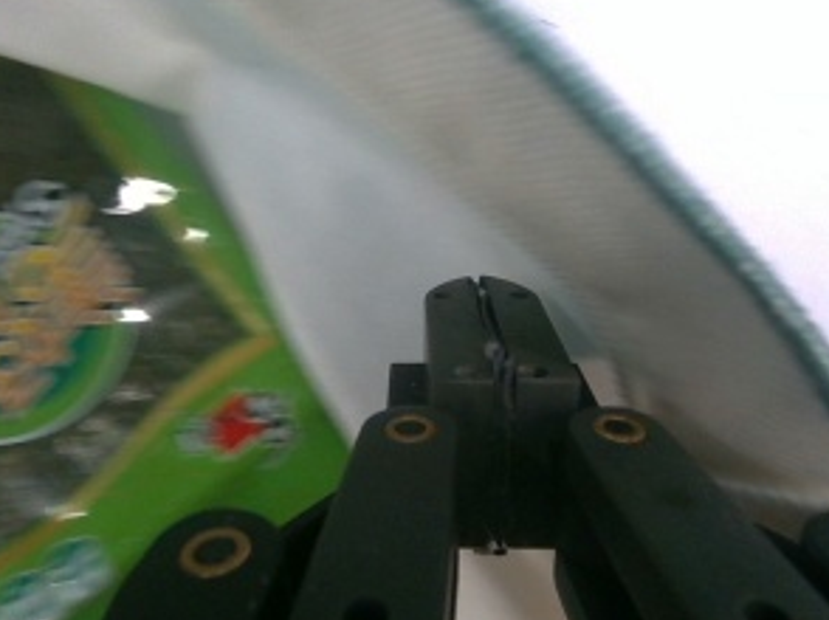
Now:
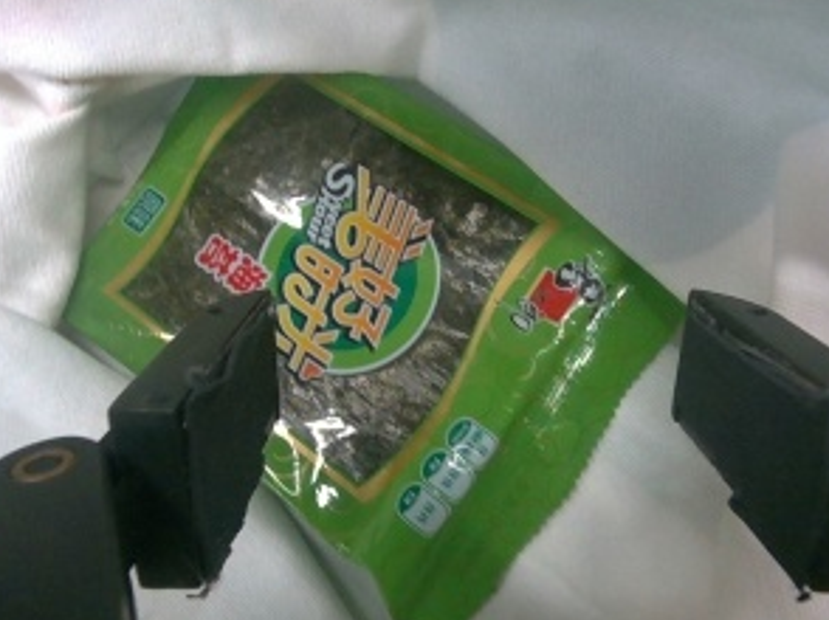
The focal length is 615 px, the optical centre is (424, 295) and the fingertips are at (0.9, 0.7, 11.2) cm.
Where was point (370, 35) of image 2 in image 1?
[127, 55]
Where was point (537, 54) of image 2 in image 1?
[305, 158]
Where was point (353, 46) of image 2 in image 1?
[103, 59]
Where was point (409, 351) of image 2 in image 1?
[47, 437]
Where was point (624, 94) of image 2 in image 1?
[369, 243]
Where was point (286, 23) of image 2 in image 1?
[4, 1]
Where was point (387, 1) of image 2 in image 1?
[154, 28]
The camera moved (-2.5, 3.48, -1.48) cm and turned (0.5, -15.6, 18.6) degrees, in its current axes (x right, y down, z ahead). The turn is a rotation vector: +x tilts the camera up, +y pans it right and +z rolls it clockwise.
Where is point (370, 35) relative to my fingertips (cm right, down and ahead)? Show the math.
In image 1: (127, 55)
Lens distortion: small
With the camera's turn undone = (127, 55) rotated by (-0.5, 15.6, -18.6) degrees = (259, 155)
Parallax in y = 155 - 35 = 120 px
Pixels from centre = 155 - 295 = -140 px
Depth = (focal length * move down - pixels from centre * move ahead) / parallax = (615 * 3.48 - (-140) * (-1.48)) / 120 = (2140.2 - 207.2) / 120 = 1933 / 120 = 16.1 cm
Right of the camera = (x - centre x) * depth / focal length = (370 - 424) * 16.1 / 615 = -1.4 cm
Down from the camera = (y - centre y) * depth / focal length = (35 - 295) * 16.1 / 615 = -6.8 cm
Offset = (right, down, depth) - fingertips = (-1.4, -6.8, 16.1) - (0.9, 0.7, 11.2) = (-2.3, -7.5, 4.9) cm
Between the fingers? no
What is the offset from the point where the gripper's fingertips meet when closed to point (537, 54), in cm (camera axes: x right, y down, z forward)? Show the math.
In image 1: (305, 158)
Lens distortion: small
With the camera's turn undone = (305, 158) rotated by (-0.5, 15.6, -18.6) degrees = (436, 184)
Parallax in y = 184 - 54 = 130 px
Pixels from centre = 184 - 295 = -111 px
Depth = (focal length * move down - pixels from centre * move ahead) / parallax = (615 * 3.48 - (-111) * (-1.48)) / 130 = (2140.2 - 164.28) / 130 = 1975.92 / 130 = 15.2 cm
Right of the camera = (x - centre x) * depth / focal length = (537 - 424) * 15.2 / 615 = 2.8 cm
Down from the camera = (y - centre y) * depth / focal length = (54 - 295) * 15.2 / 615 = -6.0 cm
Offset = (right, down, depth) - fingertips = (2.8, -6.0, 15.2) - (0.9, 0.7, 11.2) = (1.9, -6.7, 4.0) cm
Between the fingers? no
